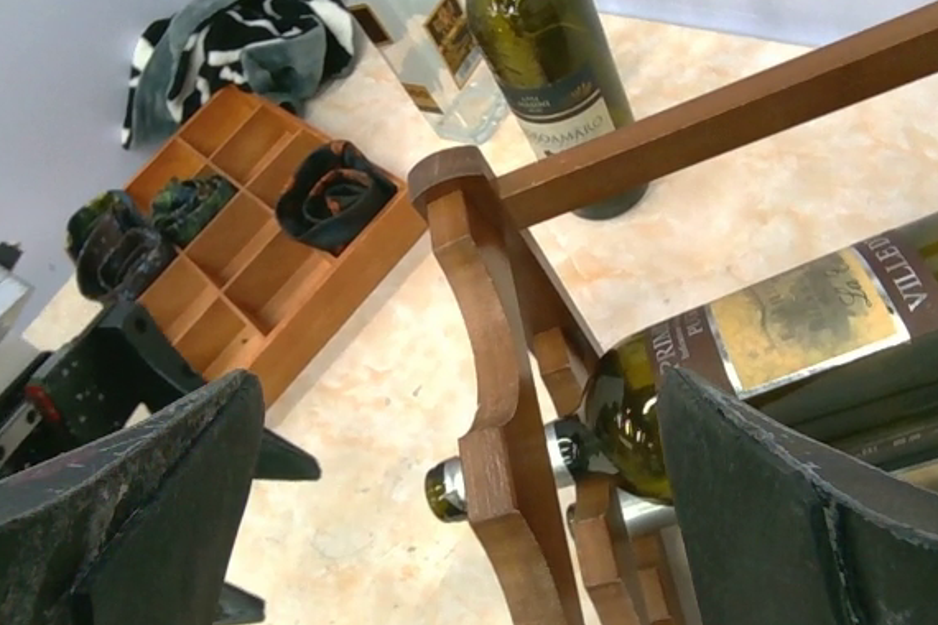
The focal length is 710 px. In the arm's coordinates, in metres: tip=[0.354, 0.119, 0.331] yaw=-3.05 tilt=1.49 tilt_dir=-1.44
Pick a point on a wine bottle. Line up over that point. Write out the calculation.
Wine bottle: pixel (534, 18)
Spot straight below the gripper: (629, 572)
Gap right in the image ≈ -0.009 m
Gap up in the image ≈ 0.295 m
Image right, in the arm's axes = (cos(yaw), sin(yaw)) = (cos(-3.05), sin(-3.05)) = (-0.996, -0.091)
Image up, in the arm's axes = (-sin(yaw), cos(yaw)) = (0.091, -0.996)
Move = gap right × image right + gap up × image up = -0.009 × (-0.996, -0.091) + 0.295 × (0.091, -0.996) = (0.036, -0.293) m
Goal = tip + move = (0.354, 0.119) + (0.036, -0.293) = (0.390, -0.174) m
Length of the move = √(0.036² + (-0.293)²) = 0.295 m
Lined up before moving (within 0.02 m)? 0.295 ≥ 0.02, so no
